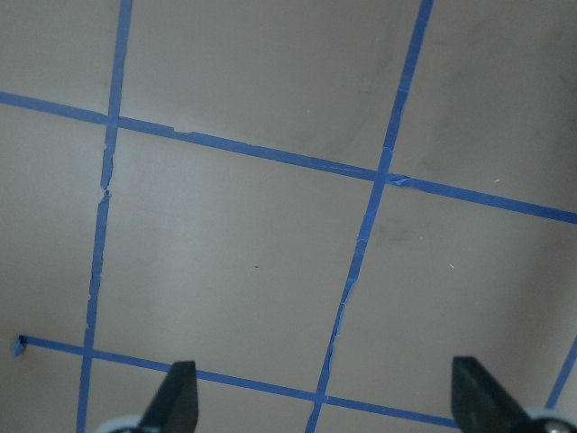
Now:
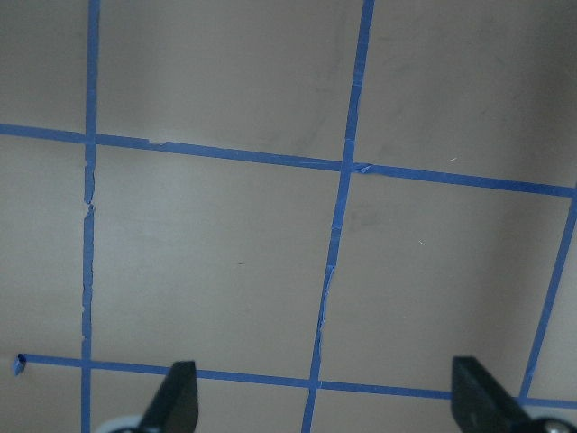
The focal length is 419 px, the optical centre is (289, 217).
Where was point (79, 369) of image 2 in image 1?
[80, 357]
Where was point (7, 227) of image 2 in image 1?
[18, 205]
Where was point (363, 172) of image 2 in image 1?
[398, 185]
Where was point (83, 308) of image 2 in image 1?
[89, 296]
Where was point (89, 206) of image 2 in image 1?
[105, 191]
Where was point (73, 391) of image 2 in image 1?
[72, 378]
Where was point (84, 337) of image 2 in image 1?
[88, 326]
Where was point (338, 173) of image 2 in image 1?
[371, 183]
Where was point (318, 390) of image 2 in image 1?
[324, 404]
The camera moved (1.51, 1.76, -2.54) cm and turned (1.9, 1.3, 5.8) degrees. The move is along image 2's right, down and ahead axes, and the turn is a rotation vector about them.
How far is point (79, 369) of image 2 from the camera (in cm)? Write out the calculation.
Same point in image 1: (80, 357)
Lens distortion: small
Without the rotation = (80, 357) rotated by (-1.9, -1.3, -5.8) degrees = (82, 396)
Shift in y = 396 - 369 = 27 px
Pixels from centre = 396 - 217 = 179 px
Depth = (focal length * move down - pixels from centre * move ahead) / shift = (419 * 1.76 - 179 * (-2.54)) / 27 = (737.44 - (-454.66)) / 27 = 1192.1 / 27 = 44.2 cm
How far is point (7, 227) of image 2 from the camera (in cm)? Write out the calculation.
Same point in image 1: (18, 205)
Lens distortion: small
Without the rotation = (18, 205) rotated by (-1.9, -1.3, -5.8) degrees = (5, 247)
Shift in y = 247 - 227 = 20 px
Pixels from centre = 247 - 217 = 30 px
Depth = (focal length * move down - pixels from centre * move ahead) / shift = (419 * 1.76 - 30 * (-2.54)) / 20 = (737.44 - (-76.2)) / 20 = 813.64 / 20 = 40.7 cm
